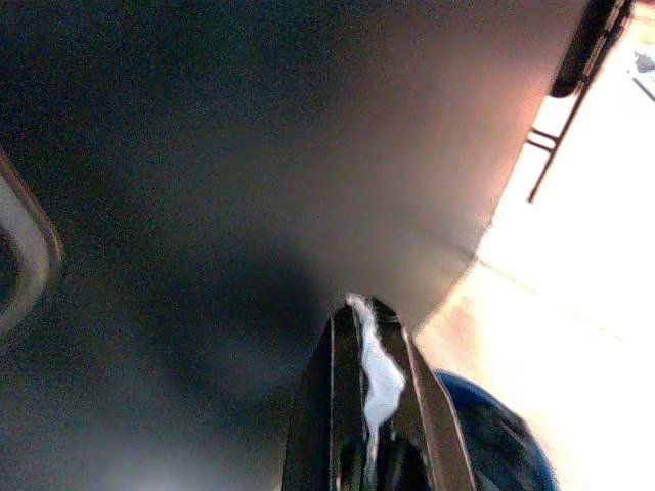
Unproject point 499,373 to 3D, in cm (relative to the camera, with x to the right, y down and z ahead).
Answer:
(33.0, 25.4, 81.6)

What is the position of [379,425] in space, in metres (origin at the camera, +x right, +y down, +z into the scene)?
(0.007, 0.029, 0.066)

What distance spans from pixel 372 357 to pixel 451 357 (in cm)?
82.1

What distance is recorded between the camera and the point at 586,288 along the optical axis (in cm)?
95.2

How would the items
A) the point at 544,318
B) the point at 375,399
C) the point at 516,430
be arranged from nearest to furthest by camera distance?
1. the point at 375,399
2. the point at 516,430
3. the point at 544,318

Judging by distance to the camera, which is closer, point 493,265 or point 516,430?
point 516,430

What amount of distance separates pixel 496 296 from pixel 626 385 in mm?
287

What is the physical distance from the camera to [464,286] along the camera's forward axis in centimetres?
94.8

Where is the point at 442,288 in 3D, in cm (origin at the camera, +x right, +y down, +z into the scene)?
(21.4, 8.5, 80.6)

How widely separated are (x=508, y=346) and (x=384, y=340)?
0.874m

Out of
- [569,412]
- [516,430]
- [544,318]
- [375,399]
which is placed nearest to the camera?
[375,399]

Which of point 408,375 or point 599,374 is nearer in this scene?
point 408,375

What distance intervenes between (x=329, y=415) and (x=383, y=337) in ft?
0.060

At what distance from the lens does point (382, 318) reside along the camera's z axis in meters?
0.085

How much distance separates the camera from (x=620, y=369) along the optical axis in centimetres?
83.0

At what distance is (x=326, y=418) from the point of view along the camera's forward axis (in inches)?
2.76

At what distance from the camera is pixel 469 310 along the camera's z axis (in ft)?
2.974

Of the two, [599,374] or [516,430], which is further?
[599,374]

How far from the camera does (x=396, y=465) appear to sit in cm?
6.3

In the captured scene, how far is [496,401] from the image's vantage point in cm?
53.0

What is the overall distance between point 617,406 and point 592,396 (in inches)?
1.78

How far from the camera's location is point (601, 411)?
30.53 inches
